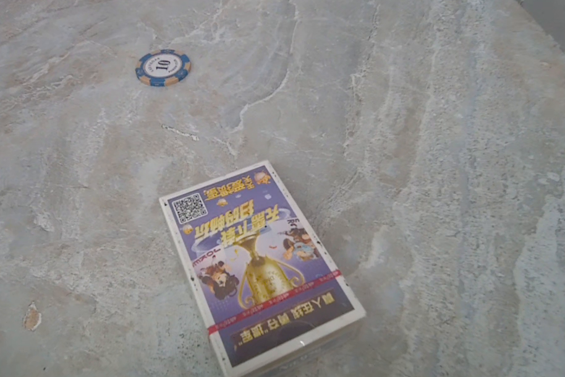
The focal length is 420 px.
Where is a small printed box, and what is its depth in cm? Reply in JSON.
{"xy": [276, 301], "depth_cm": 16.7}
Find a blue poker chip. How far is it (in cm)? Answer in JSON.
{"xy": [164, 66], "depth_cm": 30.8}
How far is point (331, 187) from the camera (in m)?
0.23
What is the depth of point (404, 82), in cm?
28.8
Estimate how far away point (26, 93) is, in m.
0.30
